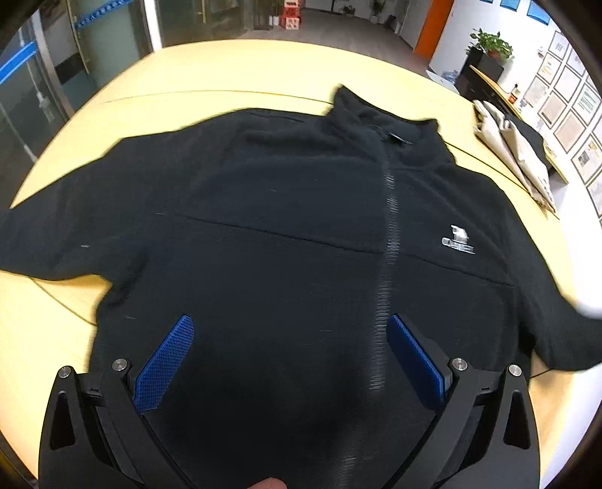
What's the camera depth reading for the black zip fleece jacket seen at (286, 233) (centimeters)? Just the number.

19.5

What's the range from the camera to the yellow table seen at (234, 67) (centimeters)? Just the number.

37.4

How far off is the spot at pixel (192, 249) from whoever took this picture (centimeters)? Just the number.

18.3

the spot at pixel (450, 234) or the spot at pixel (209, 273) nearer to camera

spot at pixel (209, 273)

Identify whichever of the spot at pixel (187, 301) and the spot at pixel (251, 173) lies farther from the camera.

spot at pixel (251, 173)

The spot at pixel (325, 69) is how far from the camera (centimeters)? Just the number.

39.3

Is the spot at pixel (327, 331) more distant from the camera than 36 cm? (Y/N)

N

